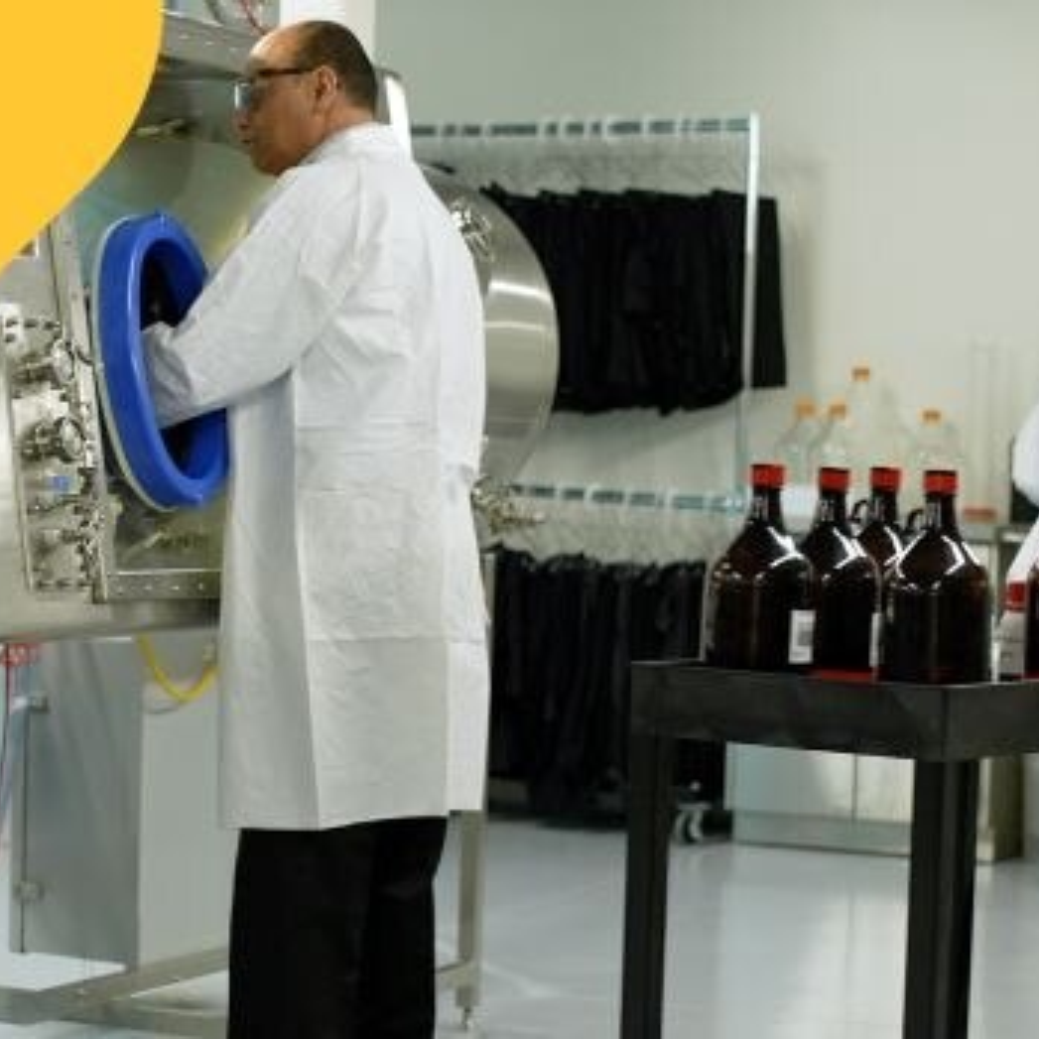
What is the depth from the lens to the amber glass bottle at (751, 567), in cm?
276.8
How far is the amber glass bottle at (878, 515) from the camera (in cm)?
289.6
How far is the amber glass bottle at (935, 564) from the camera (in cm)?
268.2
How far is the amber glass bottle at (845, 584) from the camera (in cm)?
278.3
